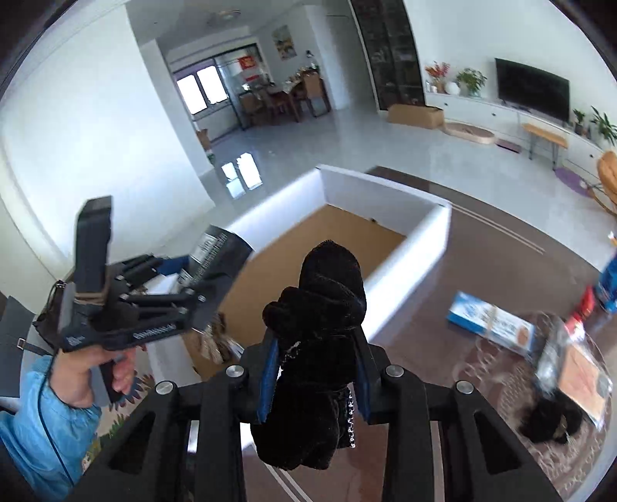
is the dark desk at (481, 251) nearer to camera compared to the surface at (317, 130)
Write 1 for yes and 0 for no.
1
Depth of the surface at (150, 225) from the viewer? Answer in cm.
197.7 cm, roughly.
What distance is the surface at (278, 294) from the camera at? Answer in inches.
That's 17.6 in.
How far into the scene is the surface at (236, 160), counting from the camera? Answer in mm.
About 2905 mm from the camera.
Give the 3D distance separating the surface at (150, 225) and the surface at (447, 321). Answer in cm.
~252.8 cm
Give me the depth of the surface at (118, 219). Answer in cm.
The surface at (118, 219) sits about 171.2 cm away.
